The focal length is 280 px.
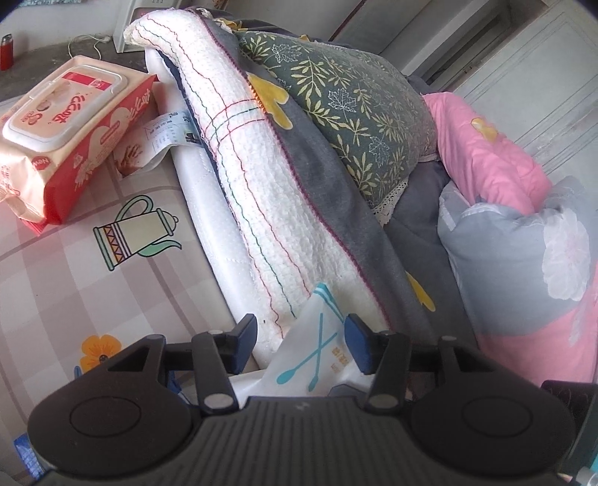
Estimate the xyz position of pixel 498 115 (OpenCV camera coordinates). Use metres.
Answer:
(1.505, -1.069, 1.548)

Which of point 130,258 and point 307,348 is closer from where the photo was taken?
point 307,348

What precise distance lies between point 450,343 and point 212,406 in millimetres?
79

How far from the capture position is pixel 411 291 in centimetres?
22.1

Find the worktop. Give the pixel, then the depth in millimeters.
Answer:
[75, 280], 143 millimeters

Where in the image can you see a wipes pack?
[71,138]

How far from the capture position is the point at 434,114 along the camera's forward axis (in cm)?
52.0

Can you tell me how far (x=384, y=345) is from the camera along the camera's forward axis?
0.096 m

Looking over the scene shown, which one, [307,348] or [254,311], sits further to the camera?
[254,311]

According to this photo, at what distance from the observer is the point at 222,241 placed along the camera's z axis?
0.666 ft

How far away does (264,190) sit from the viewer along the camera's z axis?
0.609 feet

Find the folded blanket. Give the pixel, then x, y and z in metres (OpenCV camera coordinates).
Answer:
(269,180), at (-0.023, -0.051, 0.186)

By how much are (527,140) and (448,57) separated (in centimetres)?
186.2

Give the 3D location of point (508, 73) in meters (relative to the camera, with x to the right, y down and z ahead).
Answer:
(1.550, -1.365, 1.314)

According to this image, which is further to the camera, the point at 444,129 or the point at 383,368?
the point at 444,129

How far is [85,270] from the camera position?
15.0cm

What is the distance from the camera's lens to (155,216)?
0.196 meters

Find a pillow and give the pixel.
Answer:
(336,108)

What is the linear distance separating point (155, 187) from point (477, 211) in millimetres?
331

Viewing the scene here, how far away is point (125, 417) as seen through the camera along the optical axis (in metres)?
0.046

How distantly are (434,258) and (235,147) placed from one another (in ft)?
0.847
